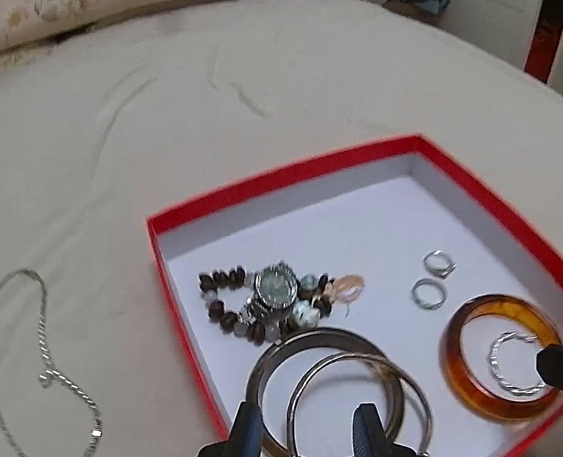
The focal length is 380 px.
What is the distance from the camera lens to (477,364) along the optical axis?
173 millimetres

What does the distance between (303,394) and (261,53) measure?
0.541 m

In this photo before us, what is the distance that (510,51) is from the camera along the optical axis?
3.810 ft

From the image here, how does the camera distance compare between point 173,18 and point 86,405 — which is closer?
point 86,405

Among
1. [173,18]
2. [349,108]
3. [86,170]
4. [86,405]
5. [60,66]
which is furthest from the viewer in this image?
[173,18]

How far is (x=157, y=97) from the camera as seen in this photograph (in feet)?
1.495

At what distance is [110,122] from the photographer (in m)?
0.416

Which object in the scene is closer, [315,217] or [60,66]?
[315,217]

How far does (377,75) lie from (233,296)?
0.398 meters

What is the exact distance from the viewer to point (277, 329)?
19.3 cm

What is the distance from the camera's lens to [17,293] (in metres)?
0.232

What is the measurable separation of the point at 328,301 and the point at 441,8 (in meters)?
1.666

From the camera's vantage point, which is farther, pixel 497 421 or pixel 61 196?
pixel 61 196

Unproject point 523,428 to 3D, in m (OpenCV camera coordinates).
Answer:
(0.124, 0.095, 0.145)

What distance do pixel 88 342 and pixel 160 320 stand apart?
4.8 cm

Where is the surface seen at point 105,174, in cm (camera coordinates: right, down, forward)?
(-16.3, -5.7, 33.0)

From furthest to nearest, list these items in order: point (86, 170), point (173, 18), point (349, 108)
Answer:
point (173, 18)
point (349, 108)
point (86, 170)

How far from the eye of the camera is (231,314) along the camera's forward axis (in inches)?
7.97

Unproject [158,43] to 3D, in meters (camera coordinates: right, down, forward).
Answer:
(-0.248, -0.389, 0.690)

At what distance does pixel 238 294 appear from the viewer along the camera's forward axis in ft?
0.705

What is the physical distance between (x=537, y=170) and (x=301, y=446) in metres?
0.345

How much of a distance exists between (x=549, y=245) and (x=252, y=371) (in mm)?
185

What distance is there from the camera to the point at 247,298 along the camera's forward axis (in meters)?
0.210
